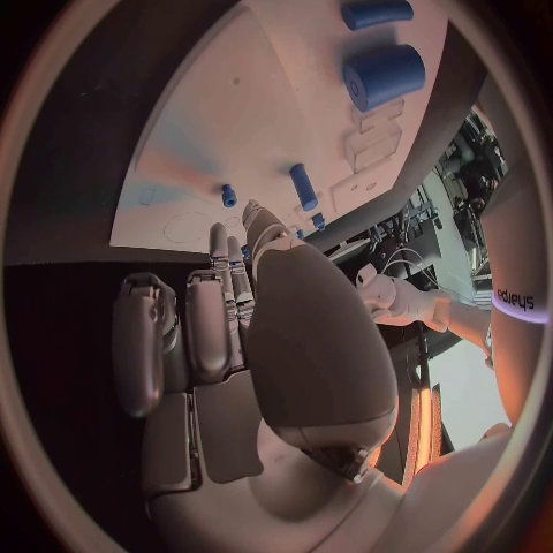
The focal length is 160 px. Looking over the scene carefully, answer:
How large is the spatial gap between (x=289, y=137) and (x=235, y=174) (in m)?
0.059

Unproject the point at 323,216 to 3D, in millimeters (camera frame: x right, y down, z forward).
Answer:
(106, -100, 306)

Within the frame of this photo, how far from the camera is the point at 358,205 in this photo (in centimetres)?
32.7

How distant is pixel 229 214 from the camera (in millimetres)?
194

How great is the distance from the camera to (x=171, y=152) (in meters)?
0.088

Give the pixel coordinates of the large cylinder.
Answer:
[386,77]

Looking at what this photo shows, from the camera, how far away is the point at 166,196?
0.396 ft

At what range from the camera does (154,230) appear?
152mm

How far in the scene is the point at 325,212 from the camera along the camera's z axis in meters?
0.295

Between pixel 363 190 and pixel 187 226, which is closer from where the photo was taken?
pixel 187 226

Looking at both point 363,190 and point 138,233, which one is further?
point 363,190

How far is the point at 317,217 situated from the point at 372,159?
139 millimetres

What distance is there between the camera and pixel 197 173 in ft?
0.385

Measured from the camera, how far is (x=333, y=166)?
0.575 ft

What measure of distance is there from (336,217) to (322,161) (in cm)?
21.0

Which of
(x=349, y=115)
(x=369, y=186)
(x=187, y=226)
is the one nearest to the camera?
(x=349, y=115)

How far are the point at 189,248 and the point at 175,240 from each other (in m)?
0.035

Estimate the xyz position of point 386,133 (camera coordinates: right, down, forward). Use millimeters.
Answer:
(123, -124, 114)
